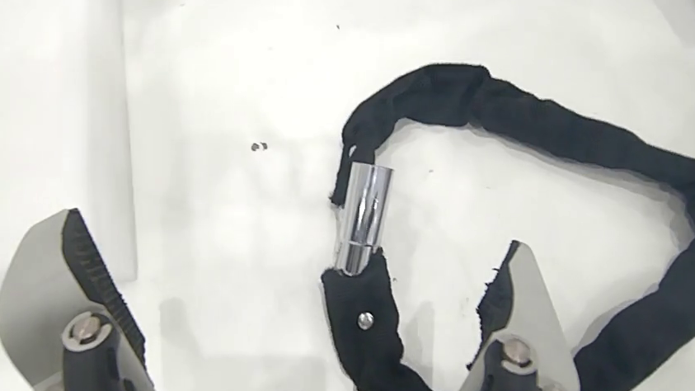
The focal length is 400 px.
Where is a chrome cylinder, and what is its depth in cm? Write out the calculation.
Pixel: (361, 220)
Edges: (350, 276), (370, 163)
Size in pixels = √((370 − 350)² + (276 − 163)²) = 115 px
Real size ≈ 4.9 cm
Depth = focal length × real size / size in pixels = 400 × 4.9 / 115 = 17.0 cm
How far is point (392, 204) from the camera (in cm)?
20.8
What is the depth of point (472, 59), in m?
0.25
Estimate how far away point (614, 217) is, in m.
0.20
